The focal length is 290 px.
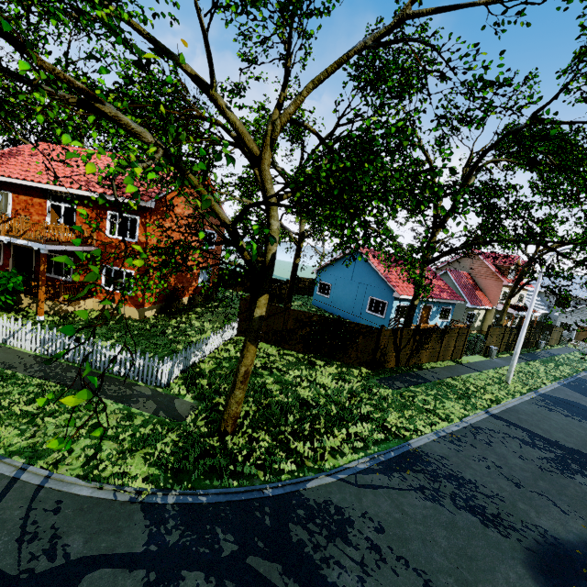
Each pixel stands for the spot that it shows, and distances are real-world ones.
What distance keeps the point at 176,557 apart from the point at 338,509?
3716 mm

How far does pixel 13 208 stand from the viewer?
17.4 m

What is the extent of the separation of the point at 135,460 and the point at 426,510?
757 centimetres

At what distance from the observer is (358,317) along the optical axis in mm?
26516

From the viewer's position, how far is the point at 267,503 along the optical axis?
23.0 feet

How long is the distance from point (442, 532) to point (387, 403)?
19.1 feet

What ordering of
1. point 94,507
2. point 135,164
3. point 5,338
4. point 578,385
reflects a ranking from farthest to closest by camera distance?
point 578,385
point 5,338
point 94,507
point 135,164

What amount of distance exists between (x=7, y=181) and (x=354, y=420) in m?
22.1

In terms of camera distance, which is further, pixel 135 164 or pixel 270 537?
pixel 270 537

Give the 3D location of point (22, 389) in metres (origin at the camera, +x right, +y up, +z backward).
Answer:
(-8.58, -3.03, -9.29)

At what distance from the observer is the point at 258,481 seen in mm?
7586

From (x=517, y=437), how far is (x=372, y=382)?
20.1 ft

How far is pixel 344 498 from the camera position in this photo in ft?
24.7

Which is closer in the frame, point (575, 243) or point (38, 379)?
point (38, 379)

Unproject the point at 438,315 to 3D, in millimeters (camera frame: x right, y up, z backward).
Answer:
(13900, -2149, -28062)

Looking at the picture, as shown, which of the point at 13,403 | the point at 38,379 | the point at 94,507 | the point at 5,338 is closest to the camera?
the point at 94,507

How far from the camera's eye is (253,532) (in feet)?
20.4

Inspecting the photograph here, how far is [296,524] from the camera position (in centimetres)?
658

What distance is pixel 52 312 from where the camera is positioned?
15352mm

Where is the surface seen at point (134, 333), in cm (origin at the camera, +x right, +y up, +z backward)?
(-812, -204, -1498)

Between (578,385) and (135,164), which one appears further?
(578,385)

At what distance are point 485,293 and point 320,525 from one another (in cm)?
3569

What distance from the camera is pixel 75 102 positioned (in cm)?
362
